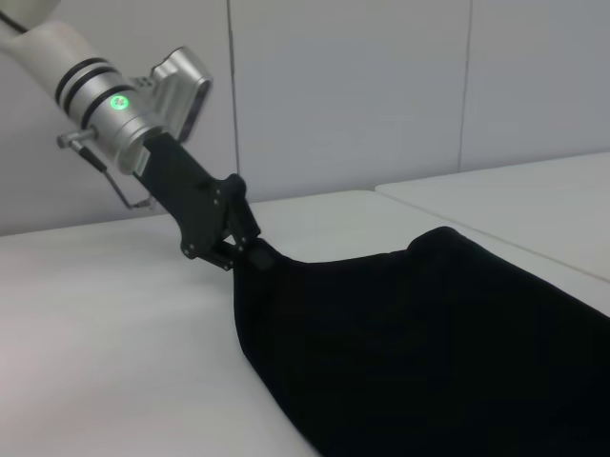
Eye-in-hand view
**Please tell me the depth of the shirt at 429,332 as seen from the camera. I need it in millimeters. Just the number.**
432

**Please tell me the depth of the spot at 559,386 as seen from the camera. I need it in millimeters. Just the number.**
364

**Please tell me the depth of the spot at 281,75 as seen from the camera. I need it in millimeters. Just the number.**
815

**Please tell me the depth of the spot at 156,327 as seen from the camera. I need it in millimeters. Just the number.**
464

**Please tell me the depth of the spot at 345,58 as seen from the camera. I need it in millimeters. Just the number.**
849

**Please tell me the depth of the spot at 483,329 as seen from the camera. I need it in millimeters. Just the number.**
436

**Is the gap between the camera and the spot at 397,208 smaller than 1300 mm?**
yes

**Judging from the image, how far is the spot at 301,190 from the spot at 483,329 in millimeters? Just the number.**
489

